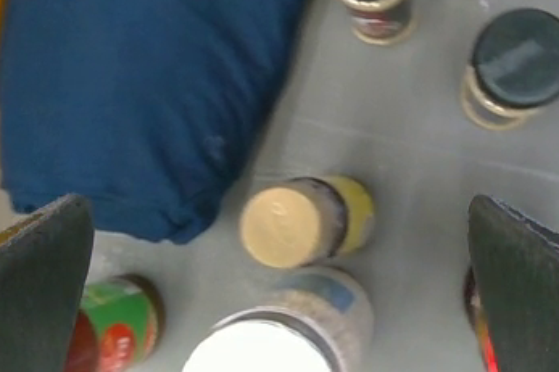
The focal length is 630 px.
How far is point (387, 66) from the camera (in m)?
0.367
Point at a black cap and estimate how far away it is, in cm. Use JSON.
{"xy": [525, 52], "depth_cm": 24.9}
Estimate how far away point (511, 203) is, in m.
0.345
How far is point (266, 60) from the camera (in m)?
0.356
